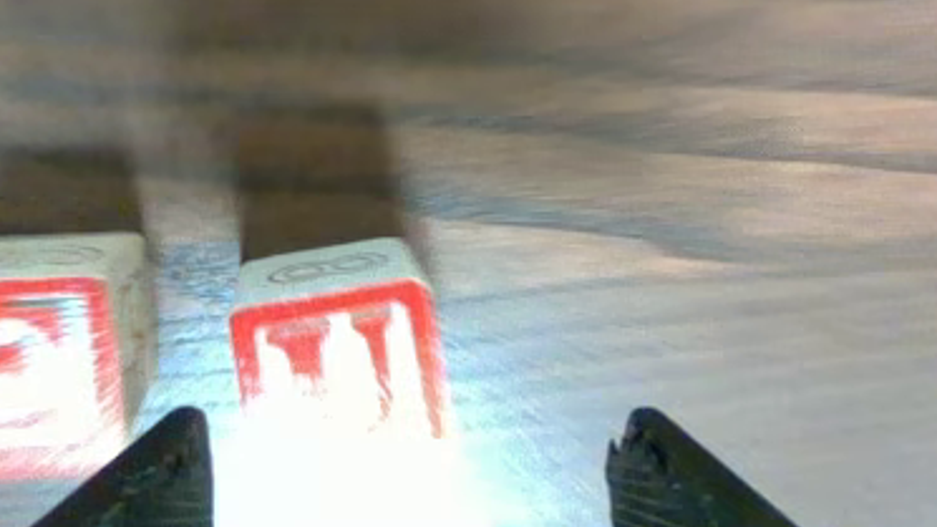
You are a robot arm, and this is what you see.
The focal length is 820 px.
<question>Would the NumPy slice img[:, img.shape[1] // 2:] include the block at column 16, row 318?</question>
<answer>no</answer>
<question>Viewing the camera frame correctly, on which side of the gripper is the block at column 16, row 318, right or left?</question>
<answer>left</answer>
